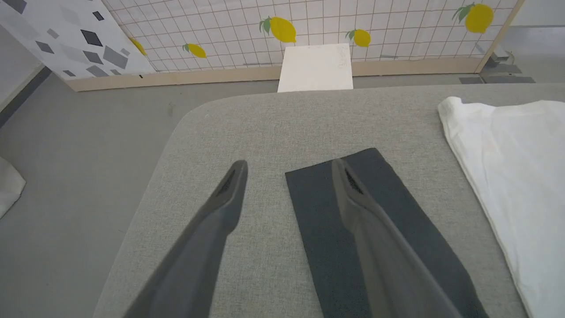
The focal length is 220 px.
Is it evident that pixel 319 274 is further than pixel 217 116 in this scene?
No

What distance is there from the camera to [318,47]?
0.750m

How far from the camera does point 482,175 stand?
8.33 inches

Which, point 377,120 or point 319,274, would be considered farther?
point 377,120

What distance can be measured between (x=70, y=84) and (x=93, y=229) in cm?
83.9

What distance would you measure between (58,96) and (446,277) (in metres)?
1.776

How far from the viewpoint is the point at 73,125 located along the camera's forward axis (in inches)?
39.86

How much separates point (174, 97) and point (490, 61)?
126.8cm

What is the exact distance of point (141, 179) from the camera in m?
0.776

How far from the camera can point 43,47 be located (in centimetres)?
87.4

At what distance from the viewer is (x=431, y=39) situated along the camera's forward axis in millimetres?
691

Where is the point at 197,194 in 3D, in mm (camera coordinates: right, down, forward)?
(-105, 54, 271)

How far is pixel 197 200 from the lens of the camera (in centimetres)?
26.5

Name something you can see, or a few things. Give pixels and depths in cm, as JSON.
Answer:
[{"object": "diamond panel", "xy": [55, 35], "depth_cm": 81.6}, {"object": "white block", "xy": [315, 68], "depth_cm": 68.1}, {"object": "floor", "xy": [79, 146], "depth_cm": 92.5}, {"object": "lemon panel", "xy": [397, 27], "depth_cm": 67.2}, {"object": "wooden strip", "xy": [177, 78], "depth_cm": 96.6}]

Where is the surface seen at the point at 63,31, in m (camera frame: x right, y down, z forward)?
(-0.853, -0.468, 0.799)

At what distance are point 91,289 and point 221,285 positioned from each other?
70.4cm

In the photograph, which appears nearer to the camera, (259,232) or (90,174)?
(259,232)

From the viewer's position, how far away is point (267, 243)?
220mm
